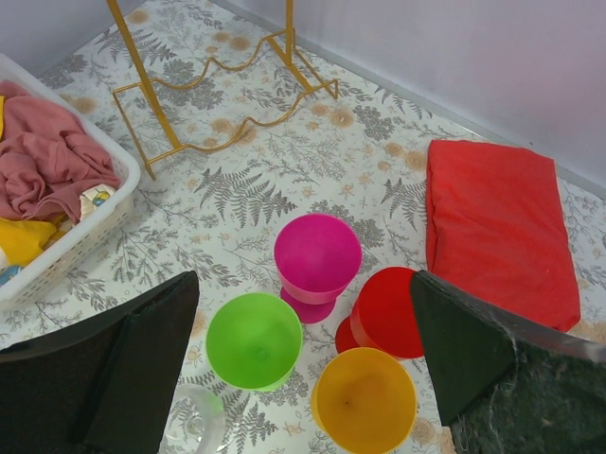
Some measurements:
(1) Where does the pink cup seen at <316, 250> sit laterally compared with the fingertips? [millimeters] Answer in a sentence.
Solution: The left/right gap between the gripper fingers and the pink cup seen at <316, 250> measures 12 mm to the right.
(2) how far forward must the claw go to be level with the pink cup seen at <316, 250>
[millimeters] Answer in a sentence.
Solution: To be level with the pink cup seen at <316, 250>, the gripper must still advance 171 mm.
